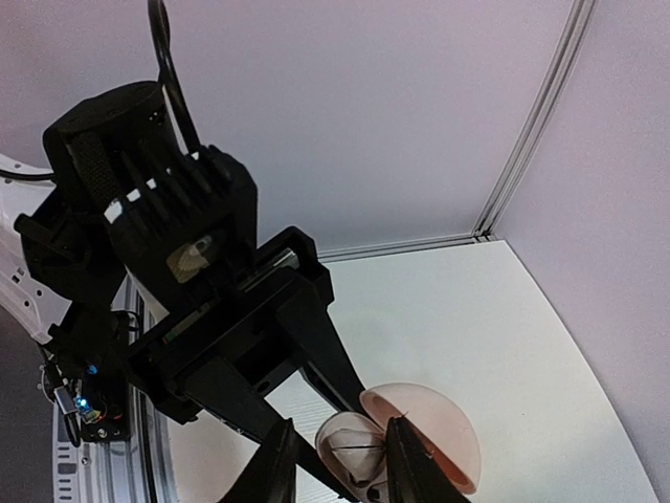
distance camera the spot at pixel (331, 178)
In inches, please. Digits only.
22.9
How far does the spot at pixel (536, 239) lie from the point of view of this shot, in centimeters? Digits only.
66.4
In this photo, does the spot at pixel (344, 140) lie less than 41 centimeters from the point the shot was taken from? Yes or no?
No
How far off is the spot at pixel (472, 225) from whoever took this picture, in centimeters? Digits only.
80.4
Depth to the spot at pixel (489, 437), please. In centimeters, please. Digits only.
42.9
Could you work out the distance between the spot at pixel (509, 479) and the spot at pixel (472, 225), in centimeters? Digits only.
56.9
